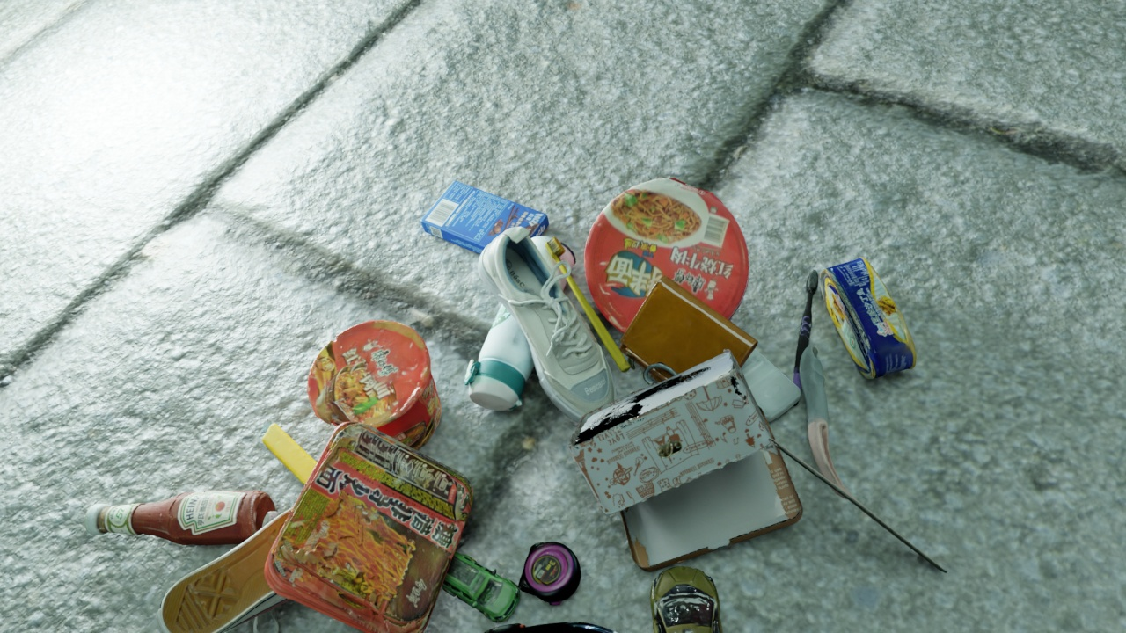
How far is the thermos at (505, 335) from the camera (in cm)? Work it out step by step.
Edges: (549, 236), (485, 409)
Actual size parallel to the image plane ≈ 22.2 cm
Size in the image = √((549 - 485)² + (409 - 236)²) = 184 px
Focal length ≈ 810 px
Distance = focal length · actual size / size in the image = 810 · 22.2 / 184 = 97.7 cm
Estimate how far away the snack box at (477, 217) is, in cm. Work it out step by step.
Edges: (441, 196), (542, 233)
Actual size parallel to the image plane ≈ 14.6 cm
Size in the image = √((542 - 441)² + (233 - 196)²) = 108 px
Distance = focal length · actual size / size in the image = 810 · 14.6 / 108 = 109.5 cm
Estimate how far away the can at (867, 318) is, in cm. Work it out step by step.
Edges: (841, 263), (892, 372)
Actual size parallel to the image plane ≈ 13.6 cm
Size in the image = √((892 - 841)² + (372 - 263)²) = 120 px
Distance = focal length · actual size / size in the image = 810 · 13.6 / 120 = 91.8 cm
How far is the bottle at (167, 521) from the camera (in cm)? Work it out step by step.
Edges: (86, 511), (273, 510)
Actual size parallel to the image plane ≈ 20.6 cm
Size in the image = √((273 - 86)² + (511 - 510)²) = 187 px
Distance = focal length · actual size / size in the image = 810 · 20.6 / 187 = 89.2 cm
